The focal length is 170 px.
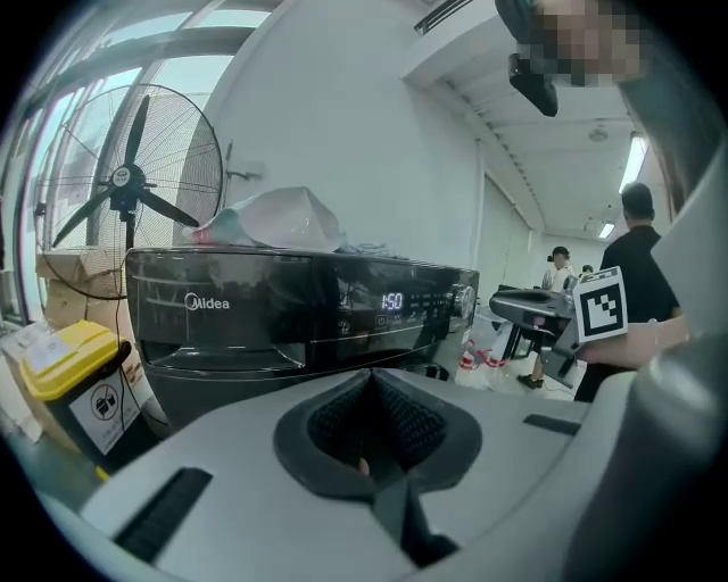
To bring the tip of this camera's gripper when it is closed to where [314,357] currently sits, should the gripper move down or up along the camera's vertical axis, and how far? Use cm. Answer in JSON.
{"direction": "down", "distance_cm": 2.4}

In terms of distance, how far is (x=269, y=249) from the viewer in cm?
14.8

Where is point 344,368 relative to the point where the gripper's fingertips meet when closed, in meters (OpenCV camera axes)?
(-0.035, 0.046, 0.090)

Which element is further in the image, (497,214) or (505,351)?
(497,214)

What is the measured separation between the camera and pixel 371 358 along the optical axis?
8.57 inches

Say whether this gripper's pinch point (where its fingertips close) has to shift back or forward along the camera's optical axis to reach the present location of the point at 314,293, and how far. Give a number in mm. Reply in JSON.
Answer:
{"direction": "forward", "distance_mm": 59}

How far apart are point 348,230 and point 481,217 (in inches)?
63.51

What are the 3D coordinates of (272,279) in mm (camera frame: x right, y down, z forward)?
(-88, -9, 149)

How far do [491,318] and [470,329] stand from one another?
3.564ft

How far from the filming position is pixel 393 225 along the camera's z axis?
109.5cm

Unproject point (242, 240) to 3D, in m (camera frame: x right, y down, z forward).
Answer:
(-0.130, -0.050, 0.155)

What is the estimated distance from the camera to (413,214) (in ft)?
3.79

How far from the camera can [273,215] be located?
0.585ft

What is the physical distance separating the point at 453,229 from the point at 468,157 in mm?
859

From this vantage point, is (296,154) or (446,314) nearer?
(446,314)

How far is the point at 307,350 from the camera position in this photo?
0.575 feet

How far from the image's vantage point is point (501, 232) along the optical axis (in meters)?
2.35

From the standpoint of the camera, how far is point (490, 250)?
223.0 centimetres

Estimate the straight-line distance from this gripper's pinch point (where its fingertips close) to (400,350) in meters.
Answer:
0.15

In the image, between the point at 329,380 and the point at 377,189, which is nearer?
the point at 329,380

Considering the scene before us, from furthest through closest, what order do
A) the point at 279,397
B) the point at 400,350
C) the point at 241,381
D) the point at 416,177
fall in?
the point at 416,177 → the point at 400,350 → the point at 241,381 → the point at 279,397

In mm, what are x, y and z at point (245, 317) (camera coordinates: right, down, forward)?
(-115, 28, 143)

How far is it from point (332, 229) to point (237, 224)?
0.16 metres

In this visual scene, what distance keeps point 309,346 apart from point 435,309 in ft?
0.66

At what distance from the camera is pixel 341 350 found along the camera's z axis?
0.636 ft

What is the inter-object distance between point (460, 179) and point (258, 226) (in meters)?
1.84

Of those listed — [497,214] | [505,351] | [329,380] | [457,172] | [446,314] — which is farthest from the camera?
[497,214]
